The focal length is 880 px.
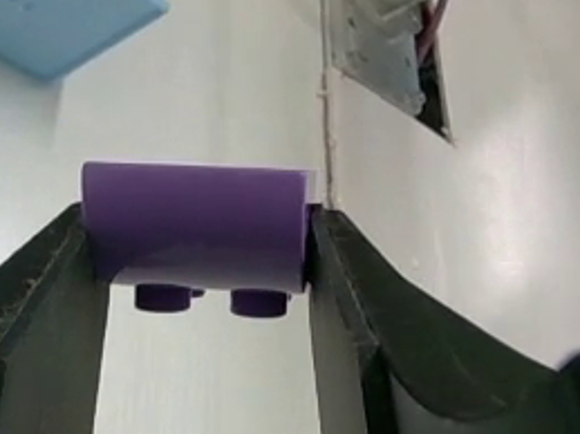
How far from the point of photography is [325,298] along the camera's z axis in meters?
0.115

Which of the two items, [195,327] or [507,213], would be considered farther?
[507,213]

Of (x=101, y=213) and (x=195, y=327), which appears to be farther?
(x=195, y=327)

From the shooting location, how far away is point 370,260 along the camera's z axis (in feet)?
0.388

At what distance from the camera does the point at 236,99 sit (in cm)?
44.4

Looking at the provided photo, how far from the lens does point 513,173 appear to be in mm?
668

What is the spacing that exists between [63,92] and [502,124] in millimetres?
417

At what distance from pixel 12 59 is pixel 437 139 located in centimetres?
32.9

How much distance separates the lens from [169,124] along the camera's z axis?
400 millimetres

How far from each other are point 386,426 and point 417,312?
0.029m

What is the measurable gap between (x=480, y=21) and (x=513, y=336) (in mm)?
272

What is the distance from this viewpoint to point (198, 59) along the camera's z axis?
43.0 cm

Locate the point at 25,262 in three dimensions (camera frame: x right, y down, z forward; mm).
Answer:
(-35, 6, 117)

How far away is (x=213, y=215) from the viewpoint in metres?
0.133

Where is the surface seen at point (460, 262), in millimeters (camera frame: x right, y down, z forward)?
(106, 27, 562)

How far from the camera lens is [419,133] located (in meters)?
0.574

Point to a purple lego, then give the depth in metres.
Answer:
(195, 229), 0.132 metres
